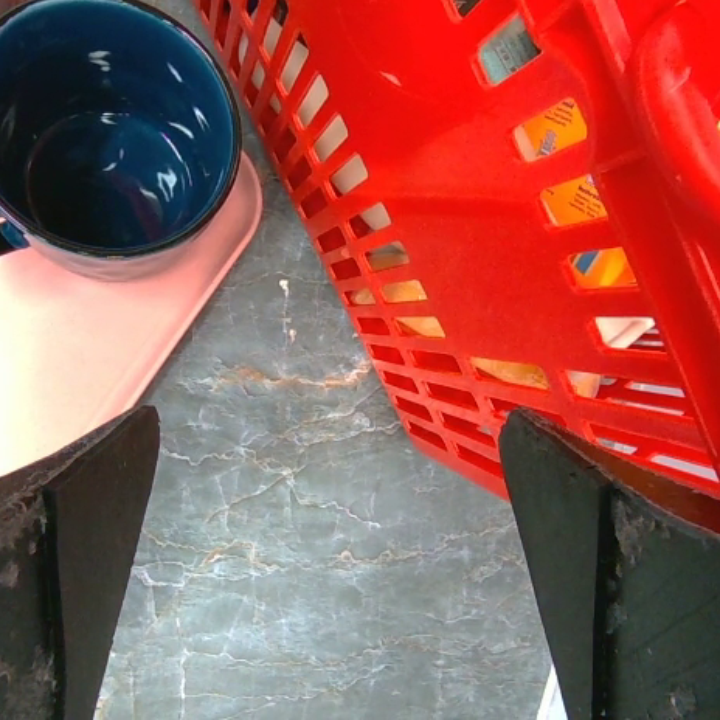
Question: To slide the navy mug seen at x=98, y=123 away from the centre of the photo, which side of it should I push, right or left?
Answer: right

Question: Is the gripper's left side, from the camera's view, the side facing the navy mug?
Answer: yes

